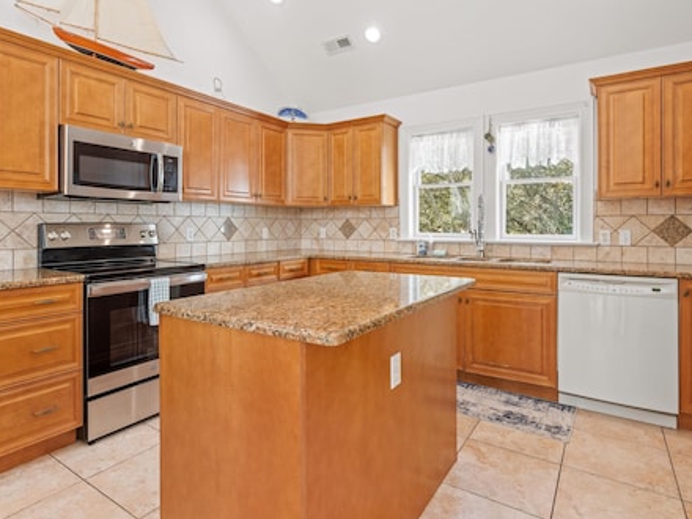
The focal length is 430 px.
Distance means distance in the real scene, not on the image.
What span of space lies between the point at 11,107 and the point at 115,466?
204 cm

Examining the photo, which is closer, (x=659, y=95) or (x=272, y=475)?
(x=272, y=475)

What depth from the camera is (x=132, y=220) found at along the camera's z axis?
3271mm

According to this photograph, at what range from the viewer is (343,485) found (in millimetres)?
1369

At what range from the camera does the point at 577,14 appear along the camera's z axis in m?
3.12

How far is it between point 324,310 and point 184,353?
0.50 meters

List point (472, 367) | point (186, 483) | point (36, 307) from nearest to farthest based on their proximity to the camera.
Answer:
point (186, 483)
point (36, 307)
point (472, 367)

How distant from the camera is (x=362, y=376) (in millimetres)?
1427

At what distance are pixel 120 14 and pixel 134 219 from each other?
145cm

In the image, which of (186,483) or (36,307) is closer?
(186,483)

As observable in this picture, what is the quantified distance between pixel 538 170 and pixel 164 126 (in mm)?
3129

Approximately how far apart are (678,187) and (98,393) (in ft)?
12.8

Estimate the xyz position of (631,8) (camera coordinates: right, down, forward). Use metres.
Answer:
(2.03, -1.79, 2.98)

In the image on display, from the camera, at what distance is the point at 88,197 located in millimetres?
2635

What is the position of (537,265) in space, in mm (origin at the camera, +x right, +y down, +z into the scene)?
(1392, 30, 3174)

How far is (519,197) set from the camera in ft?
12.6

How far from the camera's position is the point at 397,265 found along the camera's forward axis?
12.3 feet

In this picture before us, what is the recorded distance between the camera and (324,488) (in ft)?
4.20

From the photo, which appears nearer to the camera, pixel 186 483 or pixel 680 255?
pixel 186 483

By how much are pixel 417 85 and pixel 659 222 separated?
7.76 feet

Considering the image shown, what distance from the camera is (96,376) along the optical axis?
2.50 m

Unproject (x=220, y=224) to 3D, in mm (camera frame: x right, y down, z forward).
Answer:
(-1207, -350, 4076)

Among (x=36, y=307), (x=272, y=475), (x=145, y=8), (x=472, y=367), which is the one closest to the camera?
(x=272, y=475)
